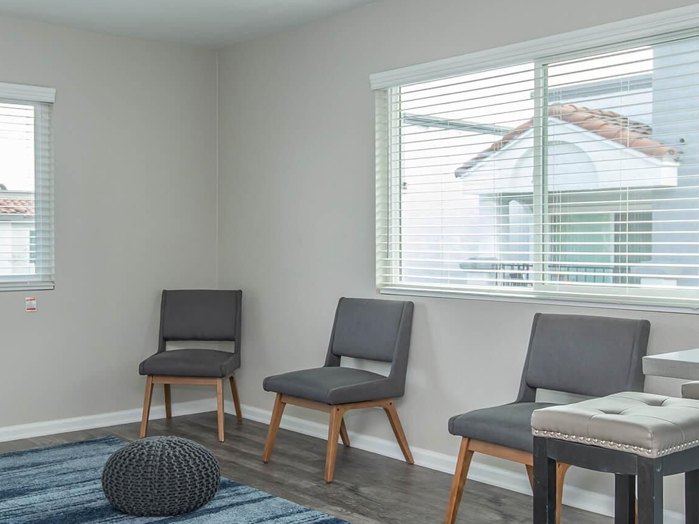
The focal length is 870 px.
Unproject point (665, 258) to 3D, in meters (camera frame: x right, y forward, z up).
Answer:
(1.24, 3.51, 0.01)

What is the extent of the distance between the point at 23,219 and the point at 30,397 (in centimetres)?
102

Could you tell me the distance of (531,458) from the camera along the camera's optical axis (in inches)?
123

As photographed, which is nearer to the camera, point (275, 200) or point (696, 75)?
point (696, 75)

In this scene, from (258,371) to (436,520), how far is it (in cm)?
217

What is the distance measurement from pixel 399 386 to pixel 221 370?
3.50ft

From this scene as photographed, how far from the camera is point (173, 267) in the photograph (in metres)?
5.52

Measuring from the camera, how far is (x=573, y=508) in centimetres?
369

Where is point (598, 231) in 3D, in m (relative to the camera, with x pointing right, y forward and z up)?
(1.04, 3.74, 0.13)

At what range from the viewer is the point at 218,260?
573cm

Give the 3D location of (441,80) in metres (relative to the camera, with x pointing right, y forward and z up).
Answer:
(0.44, 4.34, 0.89)

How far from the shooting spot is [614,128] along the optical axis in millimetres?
3665

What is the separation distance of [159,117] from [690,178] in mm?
3269

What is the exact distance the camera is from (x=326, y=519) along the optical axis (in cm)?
342

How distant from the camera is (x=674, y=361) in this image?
1.52m

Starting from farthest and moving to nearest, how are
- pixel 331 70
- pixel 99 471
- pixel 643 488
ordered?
pixel 331 70 → pixel 99 471 → pixel 643 488

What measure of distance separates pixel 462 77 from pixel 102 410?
2860 mm

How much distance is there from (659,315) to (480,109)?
1.30 m

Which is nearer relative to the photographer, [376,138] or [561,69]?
[561,69]

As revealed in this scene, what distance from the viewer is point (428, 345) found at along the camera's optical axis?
171 inches

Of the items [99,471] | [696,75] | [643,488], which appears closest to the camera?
[643,488]

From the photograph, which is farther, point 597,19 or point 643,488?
point 597,19

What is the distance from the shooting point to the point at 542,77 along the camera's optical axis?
3.92m
